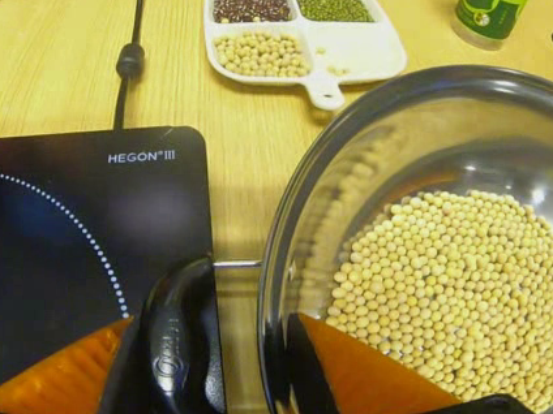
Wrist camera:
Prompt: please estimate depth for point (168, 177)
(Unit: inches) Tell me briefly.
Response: In this image, the depth of point (168, 177) is roughly 6.8 inches.

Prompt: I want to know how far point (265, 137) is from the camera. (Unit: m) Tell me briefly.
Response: The distance between the lens and point (265, 137) is 0.247 meters.

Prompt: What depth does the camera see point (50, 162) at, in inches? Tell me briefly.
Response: The estimated depth of point (50, 162) from the camera is 6.6 inches.

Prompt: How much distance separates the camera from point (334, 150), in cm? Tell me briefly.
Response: Point (334, 150) appears at a camera distance of 17.2 centimeters.

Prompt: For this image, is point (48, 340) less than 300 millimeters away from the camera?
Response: Yes

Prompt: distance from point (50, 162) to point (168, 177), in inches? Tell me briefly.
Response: The distance from point (50, 162) to point (168, 177) is 2.2 inches.

